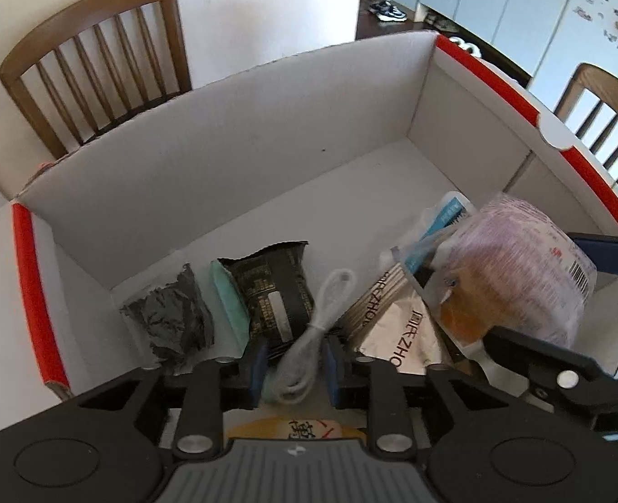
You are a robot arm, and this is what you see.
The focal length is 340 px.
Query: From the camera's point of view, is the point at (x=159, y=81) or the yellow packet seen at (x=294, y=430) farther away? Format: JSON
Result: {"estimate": "point at (x=159, y=81)"}
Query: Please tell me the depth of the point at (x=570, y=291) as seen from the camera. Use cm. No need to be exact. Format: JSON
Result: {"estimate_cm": 11}
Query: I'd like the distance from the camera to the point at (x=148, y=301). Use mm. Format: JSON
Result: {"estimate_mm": 184}
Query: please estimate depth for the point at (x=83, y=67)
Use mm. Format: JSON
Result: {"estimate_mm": 595}
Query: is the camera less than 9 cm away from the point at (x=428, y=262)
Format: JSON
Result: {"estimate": false}
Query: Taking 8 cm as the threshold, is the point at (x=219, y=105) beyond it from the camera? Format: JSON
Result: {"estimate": true}
